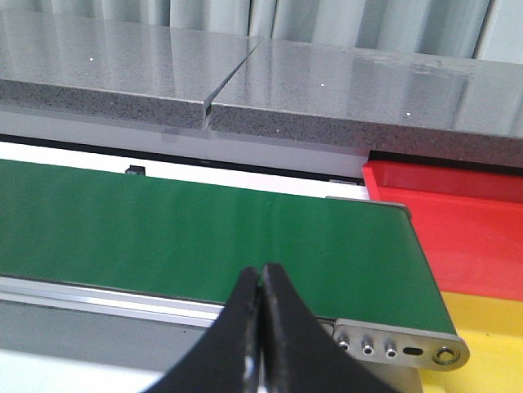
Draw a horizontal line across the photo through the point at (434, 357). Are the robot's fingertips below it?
No.

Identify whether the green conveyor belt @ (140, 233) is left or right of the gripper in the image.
Left, I think.

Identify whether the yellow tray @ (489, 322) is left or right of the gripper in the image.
Right, I think.

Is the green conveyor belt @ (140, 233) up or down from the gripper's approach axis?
Move down.

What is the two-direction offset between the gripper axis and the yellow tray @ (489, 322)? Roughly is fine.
Shift 19 cm right and 15 cm down.

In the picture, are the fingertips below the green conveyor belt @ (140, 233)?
Yes.

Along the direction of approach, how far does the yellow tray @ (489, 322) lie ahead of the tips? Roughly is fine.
17 cm forward.

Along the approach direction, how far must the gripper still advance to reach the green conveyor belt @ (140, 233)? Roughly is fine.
Looks like 18 cm.

